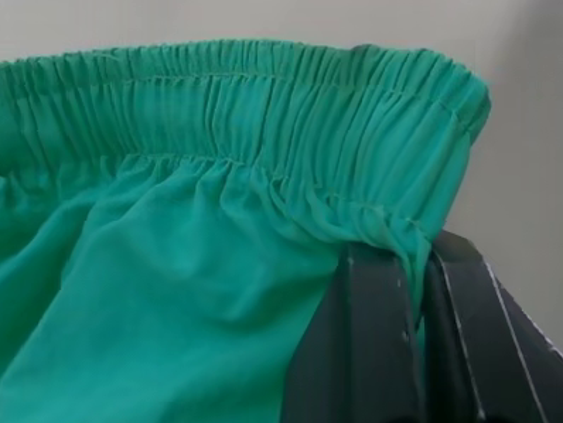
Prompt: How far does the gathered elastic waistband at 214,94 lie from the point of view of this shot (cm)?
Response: 11 centimeters

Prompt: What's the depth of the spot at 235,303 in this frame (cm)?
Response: 10 centimeters

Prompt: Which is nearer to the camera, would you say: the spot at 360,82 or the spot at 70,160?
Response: the spot at 360,82

